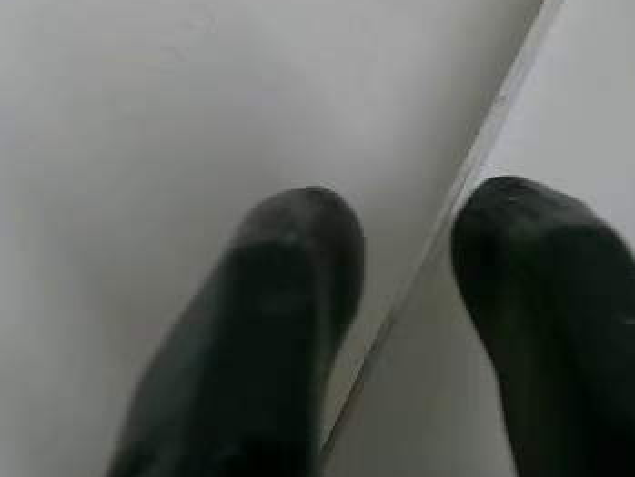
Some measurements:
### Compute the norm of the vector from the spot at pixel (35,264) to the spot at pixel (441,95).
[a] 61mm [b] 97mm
b

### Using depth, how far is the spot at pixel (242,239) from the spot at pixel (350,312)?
15mm

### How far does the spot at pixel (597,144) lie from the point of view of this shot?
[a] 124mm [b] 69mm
a

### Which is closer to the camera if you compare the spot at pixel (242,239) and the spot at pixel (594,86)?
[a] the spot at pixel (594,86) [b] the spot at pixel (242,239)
b

